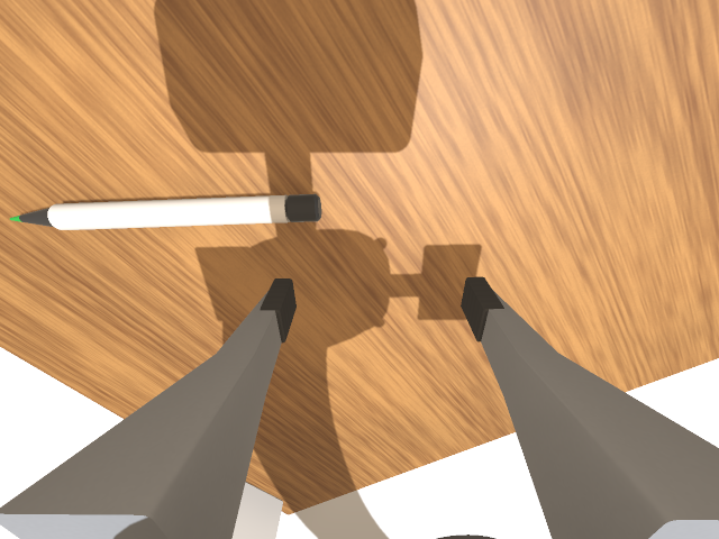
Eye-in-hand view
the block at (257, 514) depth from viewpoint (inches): 7.7
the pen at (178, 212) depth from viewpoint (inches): 4.0
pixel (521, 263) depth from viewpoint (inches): 4.7
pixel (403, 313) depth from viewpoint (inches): 5.3
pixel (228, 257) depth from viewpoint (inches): 4.8
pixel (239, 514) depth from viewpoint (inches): 7.4
